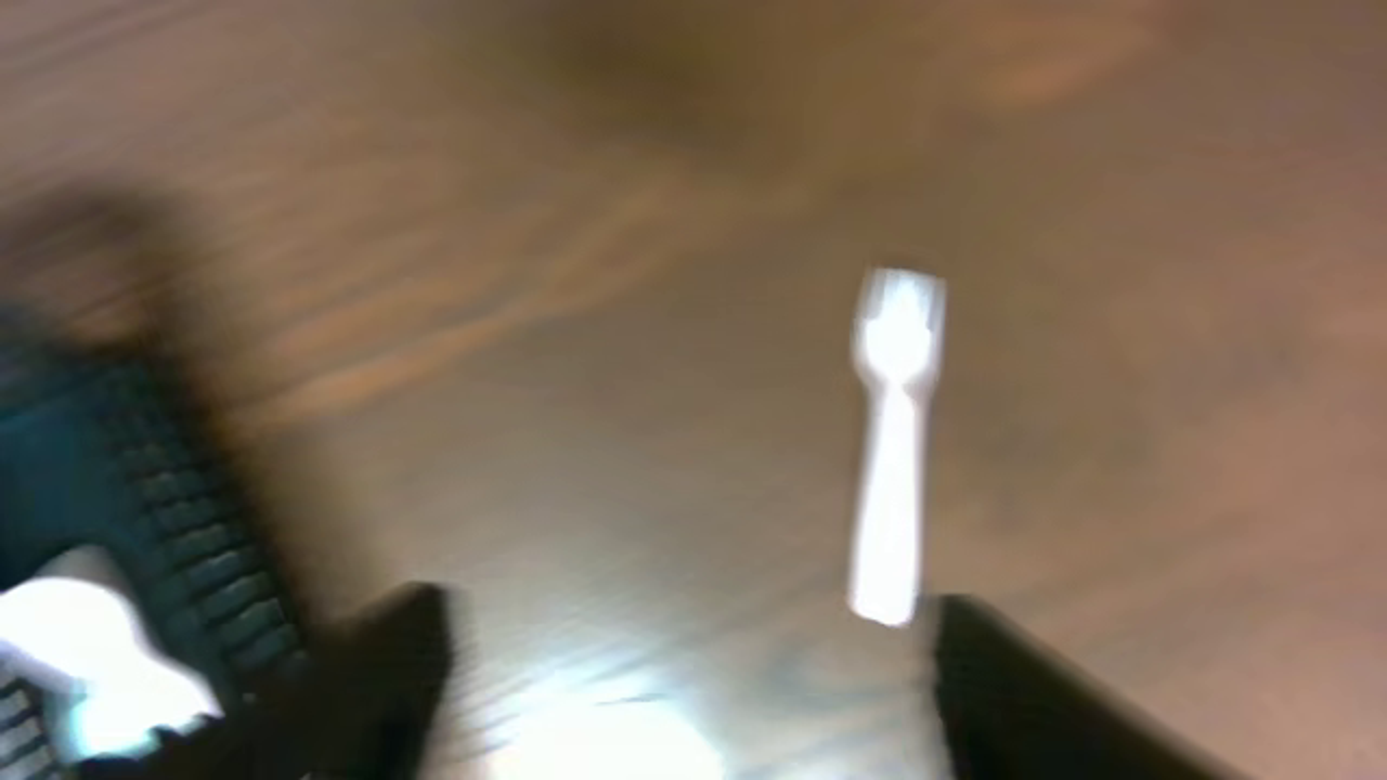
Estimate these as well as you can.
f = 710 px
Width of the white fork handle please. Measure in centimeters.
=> approximately 3.0 centimetres
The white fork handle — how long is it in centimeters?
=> approximately 10.8 centimetres
